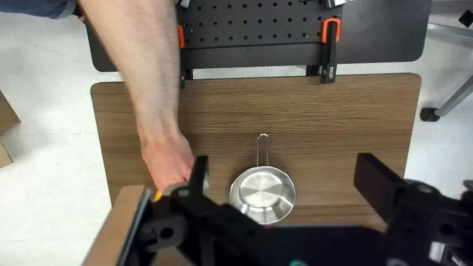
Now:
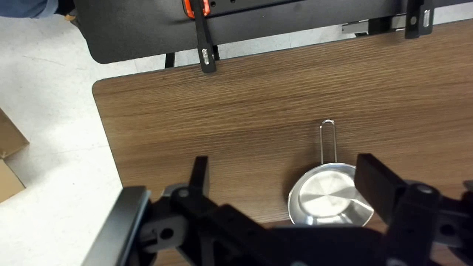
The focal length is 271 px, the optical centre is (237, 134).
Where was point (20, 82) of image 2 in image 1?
[20, 65]
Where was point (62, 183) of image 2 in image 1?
[47, 162]
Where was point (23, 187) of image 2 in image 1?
[11, 161]
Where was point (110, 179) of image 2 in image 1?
[93, 164]
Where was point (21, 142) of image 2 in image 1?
[13, 120]
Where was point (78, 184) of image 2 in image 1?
[62, 165]
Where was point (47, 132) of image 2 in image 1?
[39, 114]
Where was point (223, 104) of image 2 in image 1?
[189, 112]
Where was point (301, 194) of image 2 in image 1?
[242, 187]
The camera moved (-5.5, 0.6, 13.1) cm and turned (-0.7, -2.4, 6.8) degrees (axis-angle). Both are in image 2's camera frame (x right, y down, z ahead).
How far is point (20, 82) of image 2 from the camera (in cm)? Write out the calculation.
Match in image 1: (20, 65)
Lens distortion: small
With the camera's turn undone = (20, 65) rotated by (0.7, 2.4, -6.8) degrees = (31, 89)
Parallax in x = 31 - 20 = 11 px
Pixels from centre = 31 - 237 = -206 px
Depth = (focal length * move right - pixels from centre * move ahead) / parallax = (271 * (-5.5) - (-206) * 13.1) / 11 = (-1490.5 - (-2698.6)) / 11 = 1208.1 / 11 = 109.8 cm
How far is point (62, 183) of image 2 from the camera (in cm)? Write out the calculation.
Match in image 1: (47, 162)
Lens distortion: small
With the camera's turn undone = (47, 162) rotated by (0.7, 2.4, -6.8) degrees = (68, 179)
Parallax in x = 68 - 62 = 6 px, too small to triangulate
Estimated depth ~ 124.8 cm
